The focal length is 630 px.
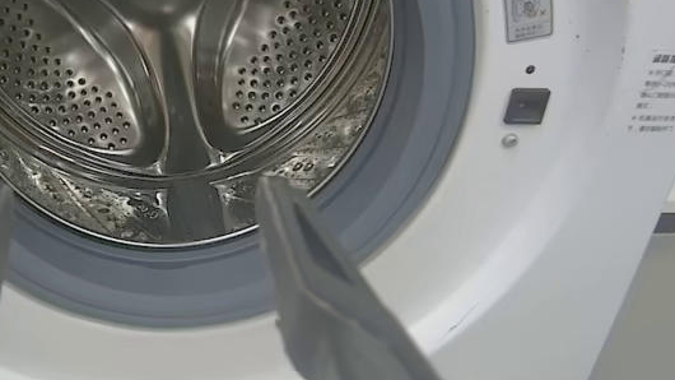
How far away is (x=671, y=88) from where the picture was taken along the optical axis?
413 mm

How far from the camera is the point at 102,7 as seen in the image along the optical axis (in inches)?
26.49

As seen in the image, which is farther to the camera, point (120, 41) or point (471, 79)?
point (120, 41)

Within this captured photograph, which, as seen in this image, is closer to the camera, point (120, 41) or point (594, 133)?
point (594, 133)

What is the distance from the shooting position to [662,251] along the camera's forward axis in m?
1.239

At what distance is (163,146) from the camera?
30.97 inches

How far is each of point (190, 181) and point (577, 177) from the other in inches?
18.92

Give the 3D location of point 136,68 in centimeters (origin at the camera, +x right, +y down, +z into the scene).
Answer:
(-23.5, -14.6, 72.4)

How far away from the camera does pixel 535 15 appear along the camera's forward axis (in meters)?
0.391

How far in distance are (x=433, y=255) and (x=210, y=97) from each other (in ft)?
1.346

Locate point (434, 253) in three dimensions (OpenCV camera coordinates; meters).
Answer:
(0.061, 0.042, 0.462)

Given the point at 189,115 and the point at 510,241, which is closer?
the point at 510,241

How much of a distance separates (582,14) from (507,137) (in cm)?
8.0

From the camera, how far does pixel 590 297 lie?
1.593 feet

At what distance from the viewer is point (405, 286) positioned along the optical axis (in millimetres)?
471

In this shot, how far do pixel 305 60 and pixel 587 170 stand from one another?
428 millimetres

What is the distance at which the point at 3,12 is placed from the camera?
2.134 ft

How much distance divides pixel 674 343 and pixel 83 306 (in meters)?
0.889

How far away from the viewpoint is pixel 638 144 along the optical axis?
16.87 inches

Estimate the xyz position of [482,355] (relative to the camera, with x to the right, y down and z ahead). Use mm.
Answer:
(95, 115, 490)
